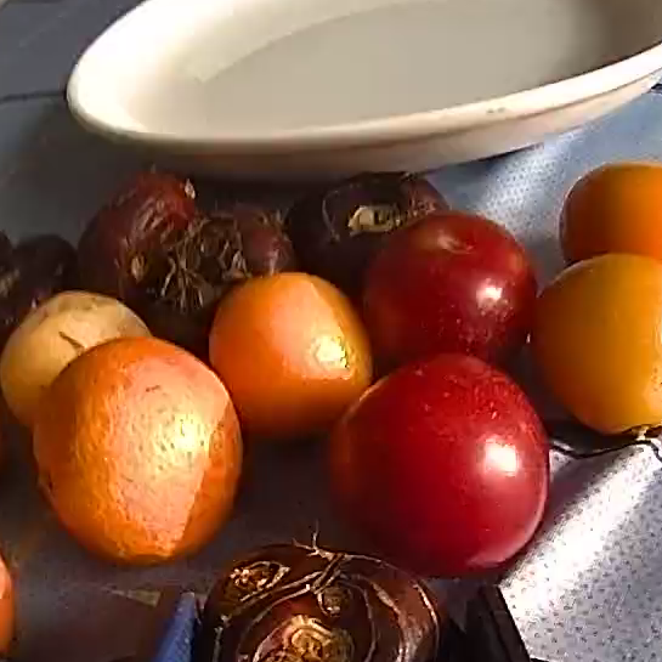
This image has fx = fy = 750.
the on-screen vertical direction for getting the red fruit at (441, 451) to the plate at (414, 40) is up
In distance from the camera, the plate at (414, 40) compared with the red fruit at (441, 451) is farther.
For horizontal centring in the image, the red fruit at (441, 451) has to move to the left.
